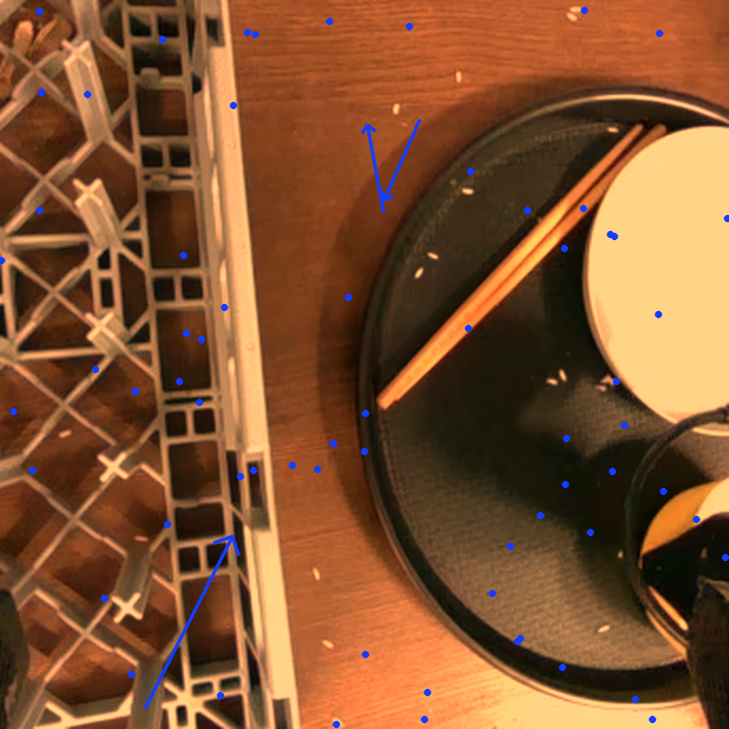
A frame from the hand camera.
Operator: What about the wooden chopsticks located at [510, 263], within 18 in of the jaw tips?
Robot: yes
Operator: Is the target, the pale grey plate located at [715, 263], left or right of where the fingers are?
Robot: Right, as far as I can tell.
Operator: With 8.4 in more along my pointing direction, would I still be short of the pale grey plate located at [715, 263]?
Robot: yes
